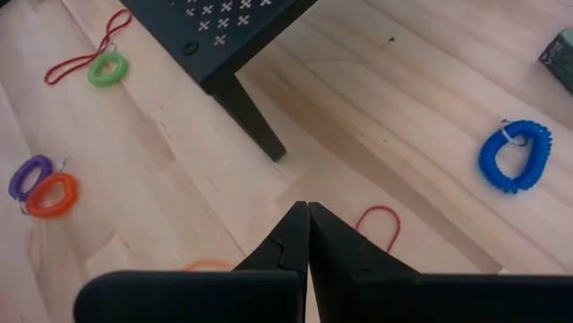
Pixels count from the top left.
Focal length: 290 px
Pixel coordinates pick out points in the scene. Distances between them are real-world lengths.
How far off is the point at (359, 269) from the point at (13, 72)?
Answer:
55.5 centimeters
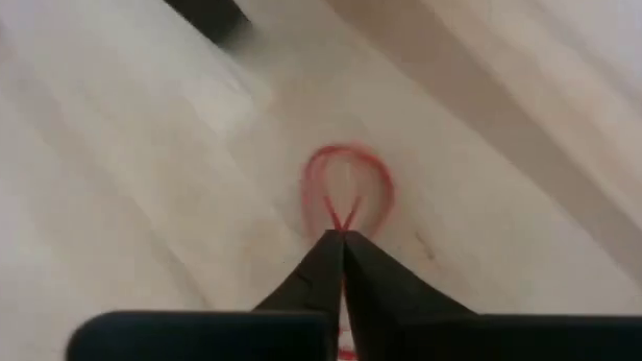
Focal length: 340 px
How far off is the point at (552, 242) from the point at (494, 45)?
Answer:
7.1 centimeters
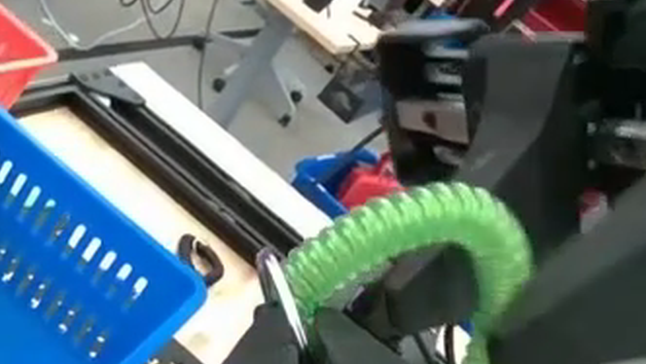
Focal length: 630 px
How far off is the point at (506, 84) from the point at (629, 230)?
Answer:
5.9 centimeters
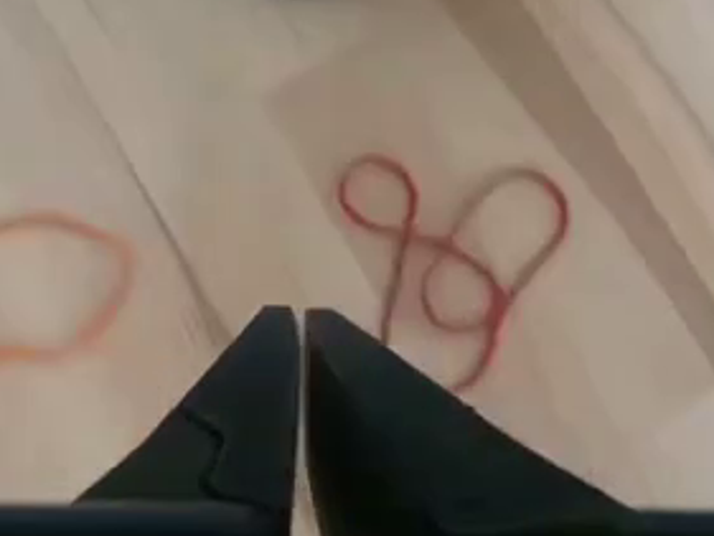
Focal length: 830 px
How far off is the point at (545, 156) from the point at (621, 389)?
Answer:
7.7 centimeters
